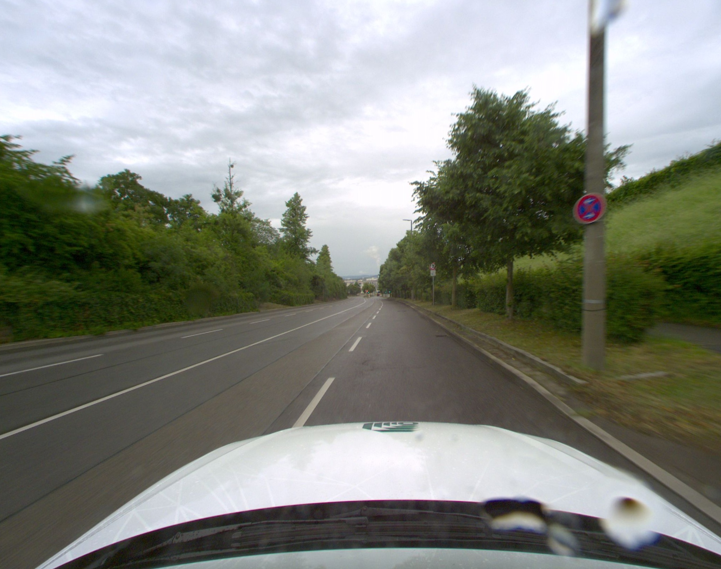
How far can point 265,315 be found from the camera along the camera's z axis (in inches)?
991

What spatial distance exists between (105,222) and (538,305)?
17.7 metres

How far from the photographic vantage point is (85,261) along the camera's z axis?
16211mm

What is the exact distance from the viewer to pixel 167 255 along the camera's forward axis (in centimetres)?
1853

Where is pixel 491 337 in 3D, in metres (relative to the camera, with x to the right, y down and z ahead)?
(3.50, 1.38, 8.75)

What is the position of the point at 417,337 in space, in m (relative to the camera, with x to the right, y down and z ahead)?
(1.97, 1.80, 11.45)

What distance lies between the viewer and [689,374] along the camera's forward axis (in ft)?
13.8

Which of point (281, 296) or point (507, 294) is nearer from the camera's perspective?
point (507, 294)

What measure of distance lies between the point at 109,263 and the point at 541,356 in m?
17.0

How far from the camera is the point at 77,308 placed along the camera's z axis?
43.6ft

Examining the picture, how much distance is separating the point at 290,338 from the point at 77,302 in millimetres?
8142

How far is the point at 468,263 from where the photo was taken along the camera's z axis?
20739 millimetres

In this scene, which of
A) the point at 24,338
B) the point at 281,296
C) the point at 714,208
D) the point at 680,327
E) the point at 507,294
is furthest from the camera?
the point at 281,296

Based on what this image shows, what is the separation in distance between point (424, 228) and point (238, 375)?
14.8 meters

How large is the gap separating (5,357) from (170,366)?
5105 mm

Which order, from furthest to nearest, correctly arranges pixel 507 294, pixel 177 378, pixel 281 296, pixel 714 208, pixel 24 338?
1. pixel 281 296
2. pixel 714 208
3. pixel 24 338
4. pixel 507 294
5. pixel 177 378

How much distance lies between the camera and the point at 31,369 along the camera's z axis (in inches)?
302

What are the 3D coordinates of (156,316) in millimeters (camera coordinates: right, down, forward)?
(-9890, 1581, 17492)

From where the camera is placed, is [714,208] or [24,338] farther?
[714,208]

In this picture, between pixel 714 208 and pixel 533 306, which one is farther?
pixel 714 208

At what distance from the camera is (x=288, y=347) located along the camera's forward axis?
9.98 m

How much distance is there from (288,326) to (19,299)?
8.75m

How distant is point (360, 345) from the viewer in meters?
9.86
